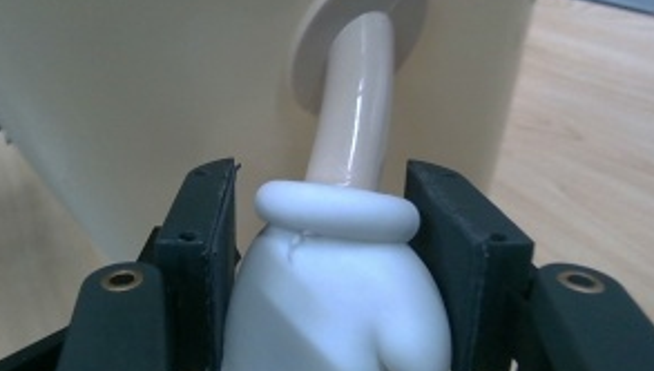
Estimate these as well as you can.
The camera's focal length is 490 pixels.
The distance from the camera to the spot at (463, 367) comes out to 81 mm.
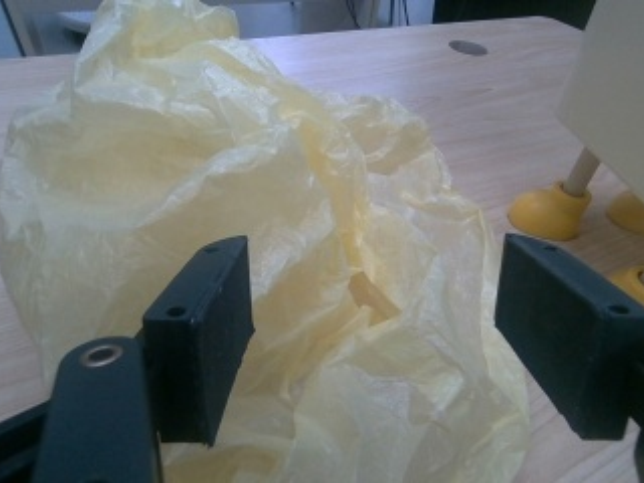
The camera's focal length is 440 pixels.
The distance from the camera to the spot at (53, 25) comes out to 1772 mm.
